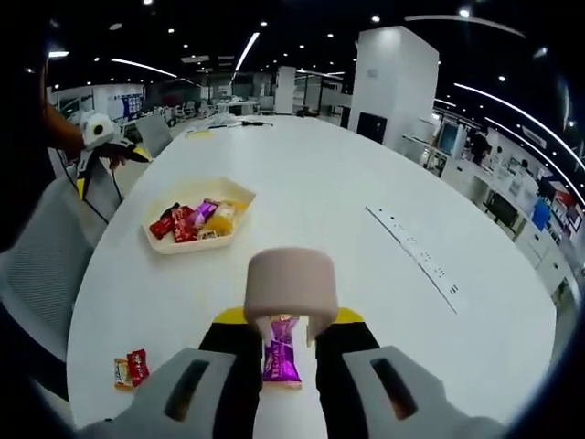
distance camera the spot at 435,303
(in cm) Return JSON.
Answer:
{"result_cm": 20.8}
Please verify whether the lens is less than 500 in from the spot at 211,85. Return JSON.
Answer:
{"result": true}
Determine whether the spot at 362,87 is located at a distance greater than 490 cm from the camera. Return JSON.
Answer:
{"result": false}
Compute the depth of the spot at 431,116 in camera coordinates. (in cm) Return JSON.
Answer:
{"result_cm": 229.7}
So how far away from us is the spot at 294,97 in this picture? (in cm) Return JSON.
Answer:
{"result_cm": 571.1}
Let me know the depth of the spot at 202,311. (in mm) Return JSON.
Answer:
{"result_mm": 190}
